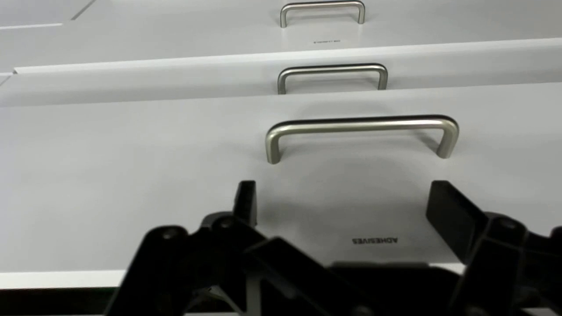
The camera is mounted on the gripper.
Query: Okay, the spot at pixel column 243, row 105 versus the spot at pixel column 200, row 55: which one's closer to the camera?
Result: the spot at pixel column 243, row 105
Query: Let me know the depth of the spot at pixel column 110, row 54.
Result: 41 centimetres
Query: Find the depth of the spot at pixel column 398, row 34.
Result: 40 centimetres
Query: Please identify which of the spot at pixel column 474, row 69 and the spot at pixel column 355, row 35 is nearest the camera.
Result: the spot at pixel column 474, row 69
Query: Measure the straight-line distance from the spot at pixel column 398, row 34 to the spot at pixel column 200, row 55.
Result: 24 centimetres
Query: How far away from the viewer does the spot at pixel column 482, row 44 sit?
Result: 37 centimetres
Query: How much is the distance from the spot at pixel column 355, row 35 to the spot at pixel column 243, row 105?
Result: 22 centimetres
